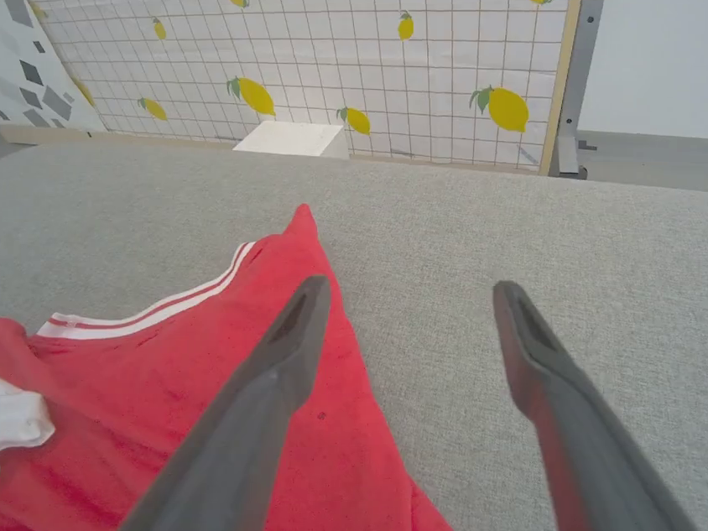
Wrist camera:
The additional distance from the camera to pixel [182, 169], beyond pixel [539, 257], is 175 mm.
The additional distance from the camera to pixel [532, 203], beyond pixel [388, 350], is 92 mm.
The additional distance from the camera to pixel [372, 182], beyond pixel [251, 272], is 125 mm.
